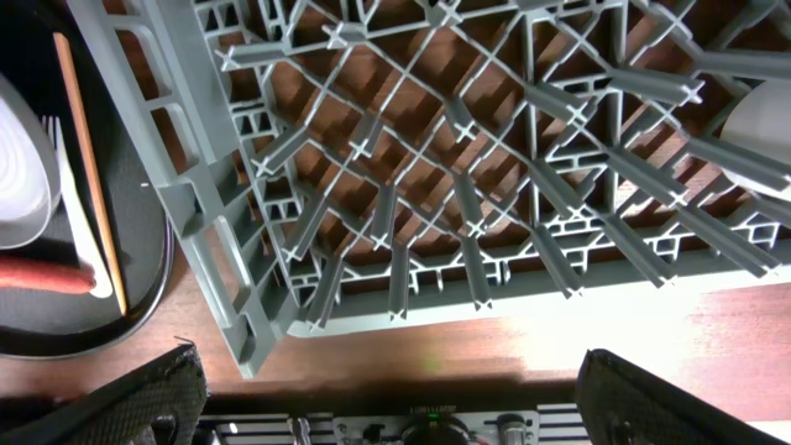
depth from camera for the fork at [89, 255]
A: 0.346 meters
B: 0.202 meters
A
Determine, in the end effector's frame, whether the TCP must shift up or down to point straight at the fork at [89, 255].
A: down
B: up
A
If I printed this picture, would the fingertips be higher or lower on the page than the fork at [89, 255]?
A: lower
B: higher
A
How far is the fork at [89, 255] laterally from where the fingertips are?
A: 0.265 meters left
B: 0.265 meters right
A
